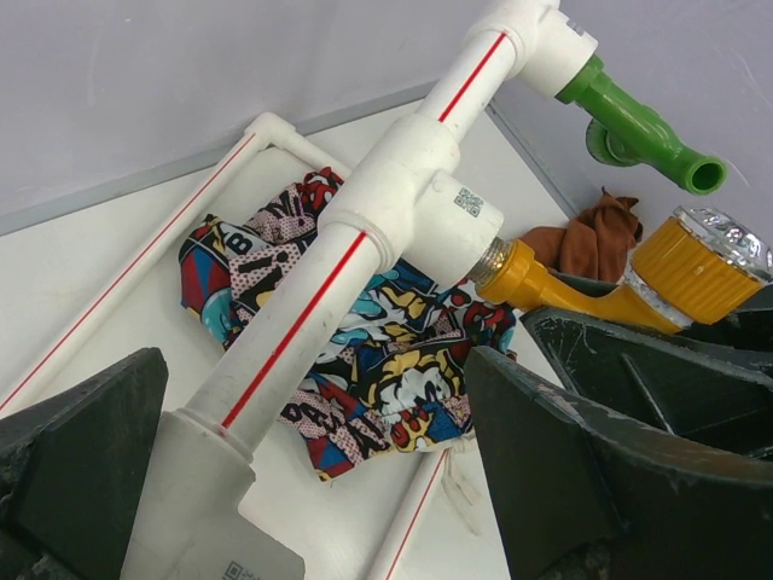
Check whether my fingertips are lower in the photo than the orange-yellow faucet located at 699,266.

Yes.

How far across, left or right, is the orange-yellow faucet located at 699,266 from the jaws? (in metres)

Maybe 0.133 metres right.

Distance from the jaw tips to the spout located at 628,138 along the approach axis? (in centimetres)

I'd say 16.3 centimetres.

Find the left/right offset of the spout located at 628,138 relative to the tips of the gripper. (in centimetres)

17.1 centimetres right, roughly.

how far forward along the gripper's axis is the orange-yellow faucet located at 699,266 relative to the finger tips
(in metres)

I'd say 0.039 metres.

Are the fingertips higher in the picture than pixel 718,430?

Yes.

